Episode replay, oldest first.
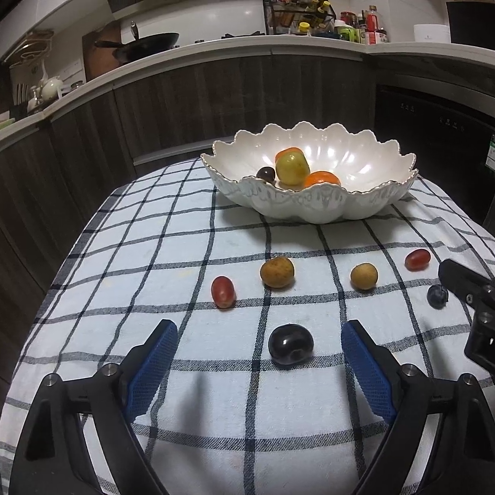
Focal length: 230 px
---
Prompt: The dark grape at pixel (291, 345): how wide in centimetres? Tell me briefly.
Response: Around 2.8cm across.

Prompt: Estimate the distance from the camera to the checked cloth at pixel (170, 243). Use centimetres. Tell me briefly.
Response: 25.2cm, roughly.

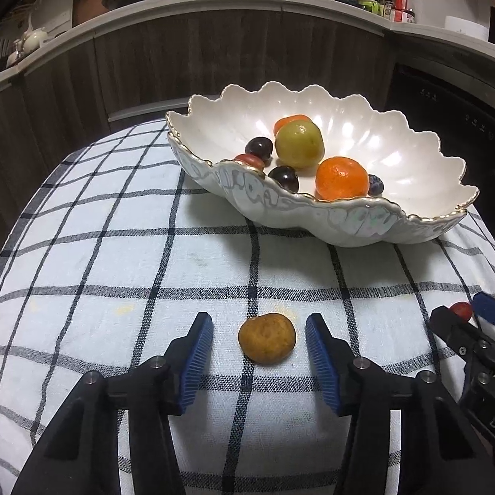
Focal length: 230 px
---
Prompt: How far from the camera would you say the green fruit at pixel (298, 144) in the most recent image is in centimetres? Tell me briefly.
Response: 18.4cm from the camera.

